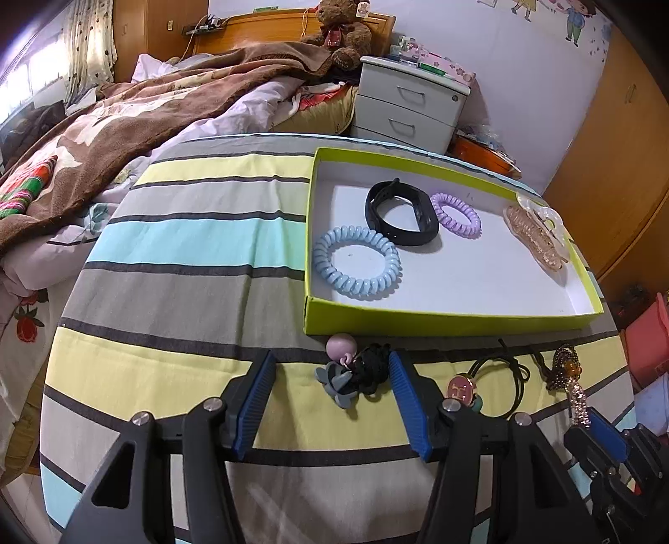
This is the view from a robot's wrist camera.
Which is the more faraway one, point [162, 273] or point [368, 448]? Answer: point [162, 273]
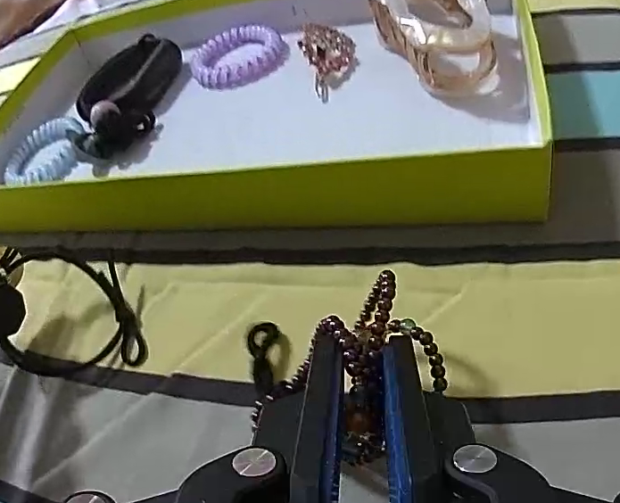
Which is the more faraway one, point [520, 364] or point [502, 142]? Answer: point [502, 142]
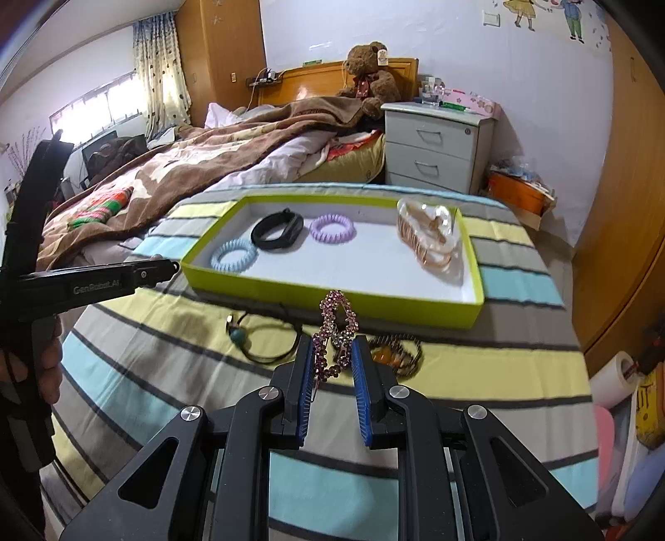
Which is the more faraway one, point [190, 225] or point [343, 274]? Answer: point [190, 225]
